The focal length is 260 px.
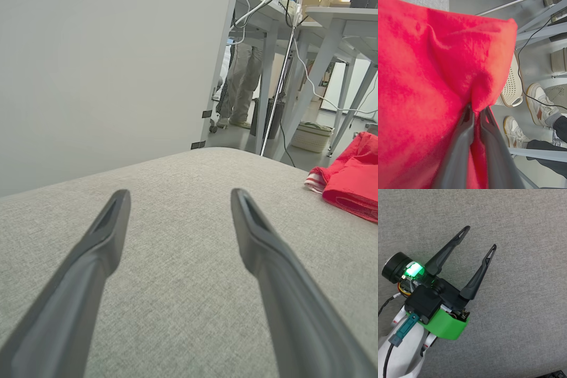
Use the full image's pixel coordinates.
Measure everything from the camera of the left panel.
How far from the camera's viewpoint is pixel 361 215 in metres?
0.355

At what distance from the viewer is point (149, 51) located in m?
0.532

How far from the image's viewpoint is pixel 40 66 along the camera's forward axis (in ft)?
1.286

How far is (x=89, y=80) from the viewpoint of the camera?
0.463 m

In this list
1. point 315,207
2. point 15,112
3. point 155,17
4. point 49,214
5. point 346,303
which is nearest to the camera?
point 346,303

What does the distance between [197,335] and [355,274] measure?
6.58 inches

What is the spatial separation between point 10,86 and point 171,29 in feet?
1.155

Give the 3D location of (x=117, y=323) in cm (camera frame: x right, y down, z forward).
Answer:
(-4.0, 7.5, 14.1)

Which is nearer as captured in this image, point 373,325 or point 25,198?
point 373,325

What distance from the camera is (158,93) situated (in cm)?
59.8

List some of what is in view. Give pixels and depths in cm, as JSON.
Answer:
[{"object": "plain pale wall", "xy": [18, 94], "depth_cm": 38.7}]

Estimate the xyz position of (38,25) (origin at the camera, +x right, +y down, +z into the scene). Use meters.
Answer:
(-0.232, -0.253, 0.365)

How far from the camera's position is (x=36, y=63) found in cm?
38.7

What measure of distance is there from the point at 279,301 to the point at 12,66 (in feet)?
1.540

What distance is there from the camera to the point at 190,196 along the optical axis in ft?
1.018

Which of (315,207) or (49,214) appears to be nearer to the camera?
(49,214)

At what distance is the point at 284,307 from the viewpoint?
0.237 feet

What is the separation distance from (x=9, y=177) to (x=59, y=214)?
0.948ft
